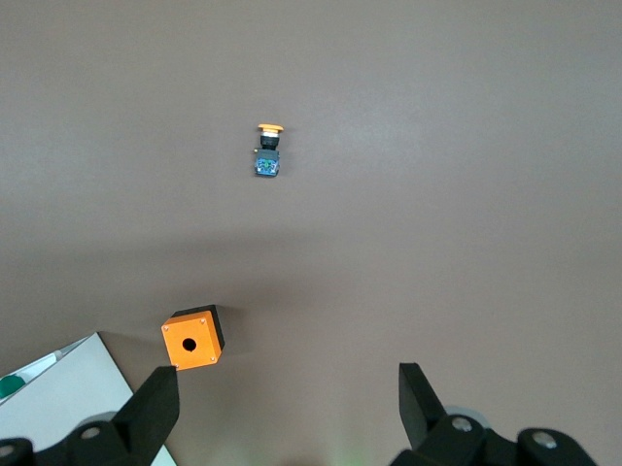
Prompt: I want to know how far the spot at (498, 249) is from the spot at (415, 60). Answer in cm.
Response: 33.4 cm.

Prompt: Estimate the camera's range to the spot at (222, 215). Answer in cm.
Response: 61.5 cm.

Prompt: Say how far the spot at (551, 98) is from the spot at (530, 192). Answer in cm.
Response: 15.0 cm.

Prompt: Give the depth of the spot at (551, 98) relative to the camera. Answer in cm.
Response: 59.0 cm.

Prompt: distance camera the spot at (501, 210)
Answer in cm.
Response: 61.8 cm.

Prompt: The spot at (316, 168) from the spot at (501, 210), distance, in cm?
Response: 31.2 cm.

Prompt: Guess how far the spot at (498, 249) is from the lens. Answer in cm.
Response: 62.8 cm.

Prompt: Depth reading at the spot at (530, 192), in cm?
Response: 61.4 cm.

